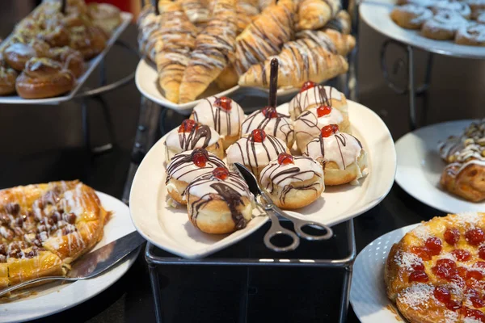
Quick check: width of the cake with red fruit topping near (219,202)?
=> 71 mm
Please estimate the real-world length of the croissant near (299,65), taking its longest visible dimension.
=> 142 mm
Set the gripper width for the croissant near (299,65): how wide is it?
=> 59 mm
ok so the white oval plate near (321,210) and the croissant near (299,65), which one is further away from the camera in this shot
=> the croissant
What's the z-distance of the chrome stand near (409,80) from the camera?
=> 1338 mm
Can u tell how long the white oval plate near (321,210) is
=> 284 mm
